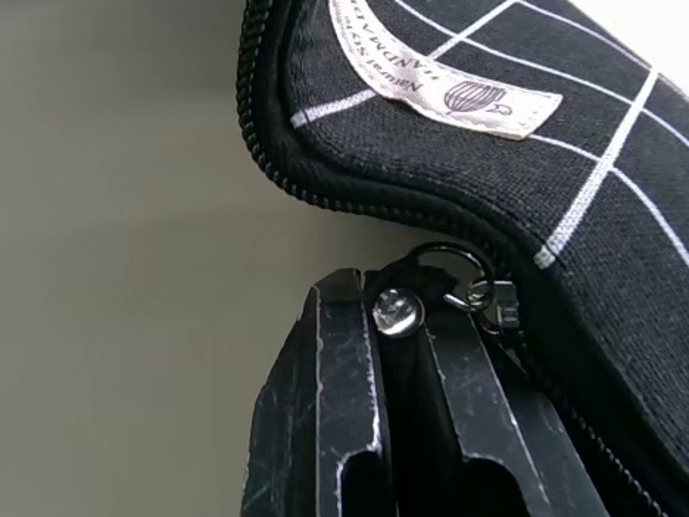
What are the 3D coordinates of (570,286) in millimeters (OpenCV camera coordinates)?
(30, 4, 77)

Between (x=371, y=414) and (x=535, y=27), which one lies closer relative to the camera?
(x=371, y=414)

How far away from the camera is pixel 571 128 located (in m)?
0.098

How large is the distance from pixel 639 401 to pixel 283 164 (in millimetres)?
57

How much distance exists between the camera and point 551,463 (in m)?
0.062

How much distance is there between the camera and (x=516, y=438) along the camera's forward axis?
62 mm

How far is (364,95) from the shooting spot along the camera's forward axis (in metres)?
0.094

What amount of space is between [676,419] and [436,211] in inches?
1.59

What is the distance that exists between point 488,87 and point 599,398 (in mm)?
56

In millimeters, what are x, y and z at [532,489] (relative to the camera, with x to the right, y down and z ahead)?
(18, 23, 58)

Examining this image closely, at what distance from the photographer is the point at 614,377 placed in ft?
0.244

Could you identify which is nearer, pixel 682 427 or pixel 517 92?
pixel 682 427

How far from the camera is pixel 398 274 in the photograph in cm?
8.5

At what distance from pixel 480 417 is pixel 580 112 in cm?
6.3

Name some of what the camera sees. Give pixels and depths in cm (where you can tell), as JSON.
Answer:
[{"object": "zipper pull ring", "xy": [448, 271]}, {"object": "small white label", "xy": [448, 71], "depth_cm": 10.5}]

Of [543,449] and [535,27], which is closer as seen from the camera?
[543,449]

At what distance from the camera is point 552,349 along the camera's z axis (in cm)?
7.7

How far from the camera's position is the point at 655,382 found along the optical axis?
0.076 metres
